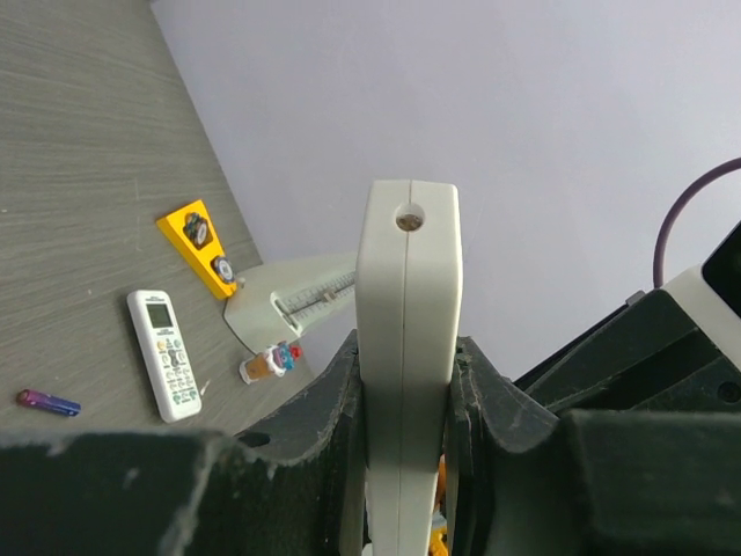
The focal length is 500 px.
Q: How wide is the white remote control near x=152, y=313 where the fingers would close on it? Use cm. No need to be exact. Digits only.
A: 4
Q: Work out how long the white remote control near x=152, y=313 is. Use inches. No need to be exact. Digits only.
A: 5
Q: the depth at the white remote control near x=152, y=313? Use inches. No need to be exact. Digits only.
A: 19
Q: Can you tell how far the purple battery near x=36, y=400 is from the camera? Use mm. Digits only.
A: 359
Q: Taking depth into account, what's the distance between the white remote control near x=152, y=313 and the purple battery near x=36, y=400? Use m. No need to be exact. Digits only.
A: 0.14
